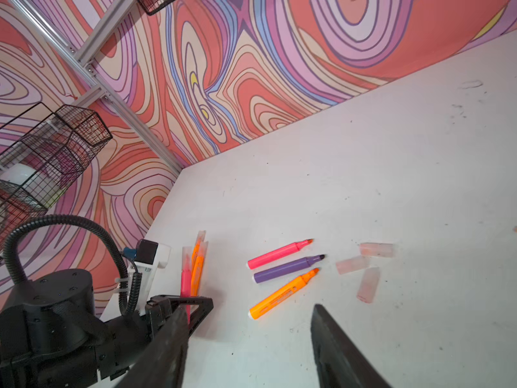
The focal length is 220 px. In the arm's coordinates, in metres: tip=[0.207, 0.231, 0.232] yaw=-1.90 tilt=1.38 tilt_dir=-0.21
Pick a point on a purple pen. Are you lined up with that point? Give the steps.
Purple pen: pixel (304, 263)
Going straight down, the gripper lands: below the picture
Gap right in the picture: about -0.025 m
Gap up in the picture: about 0.147 m
Picture right, in the arm's axes = (cos(yaw), sin(yaw)) = (cos(-1.90), sin(-1.90)) = (-0.323, -0.946)
Picture up, in the arm's axes = (-sin(yaw), cos(yaw)) = (0.946, -0.323)
Move = gap right * picture right + gap up * picture up = -0.025 * (-0.323, -0.946) + 0.147 * (0.946, -0.323) = (0.147, -0.024) m
New position = tip + move = (0.207, 0.231) + (0.147, -0.024) = (0.354, 0.207) m
Length of the move = sqrt(0.147^2 + (-0.024)^2) = 0.149 m
Lined up (within 0.02 m)? 0.149 >= 0.02, so no
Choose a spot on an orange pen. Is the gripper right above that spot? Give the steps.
Orange pen: pixel (298, 283)
Going straight down, the gripper lands: below the picture
Gap right in the picture: about -0.041 m
Gap up in the picture: about 0.121 m
Picture right, in the arm's axes = (cos(yaw), sin(yaw)) = (cos(-1.90), sin(-1.90)) = (-0.323, -0.946)
Picture up, in the arm's axes = (-sin(yaw), cos(yaw)) = (0.946, -0.323)
Move = gap right * picture right + gap up * picture up = -0.041 * (-0.323, -0.946) + 0.121 * (0.946, -0.323) = (0.128, 0.000) m
New position = tip + move = (0.207, 0.231) + (0.128, 0.000) = (0.335, 0.231) m
Length of the move = sqrt(0.128^2 + 0.000^2) = 0.128 m
Lined up (within 0.02 m)? 0.128 >= 0.02, so no
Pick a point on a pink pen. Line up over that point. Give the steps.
Pink pen: pixel (291, 248)
Going straight down, the gripper lands: below the picture
Gap right in the picture: about -0.041 m
Gap up in the picture: about 0.178 m
Picture right, in the arm's axes = (cos(yaw), sin(yaw)) = (cos(-1.90), sin(-1.90)) = (-0.323, -0.946)
Picture up, in the arm's axes = (-sin(yaw), cos(yaw)) = (0.946, -0.323)
Move = gap right * picture right + gap up * picture up = -0.041 * (-0.323, -0.946) + 0.178 * (0.946, -0.323) = (0.182, -0.019) m
New position = tip + move = (0.207, 0.231) + (0.182, -0.019) = (0.389, 0.212) m
Length of the move = sqrt(0.182^2 + (-0.019)^2) = 0.183 m
Already lined up (within 0.02 m)? 0.183 >= 0.02, so no
